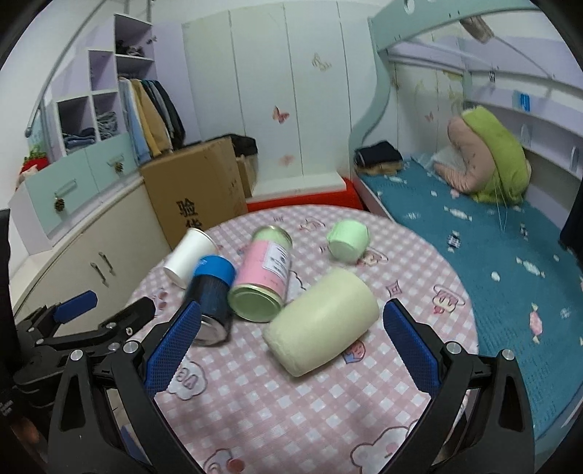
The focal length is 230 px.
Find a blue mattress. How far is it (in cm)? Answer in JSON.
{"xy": [473, 226], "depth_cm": 79.6}
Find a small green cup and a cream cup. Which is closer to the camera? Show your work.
Small green cup: at (347, 240), depth ~ 31.8 cm
Cream cup: at (323, 322), depth ~ 18.9 cm
Compare the depths: 18.9 < 31.8
Closer: cream cup
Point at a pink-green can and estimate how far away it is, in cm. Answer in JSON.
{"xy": [263, 279], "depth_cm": 25.3}
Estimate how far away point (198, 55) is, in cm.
114.2
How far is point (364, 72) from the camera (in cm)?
125.2
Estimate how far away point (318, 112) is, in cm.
144.6
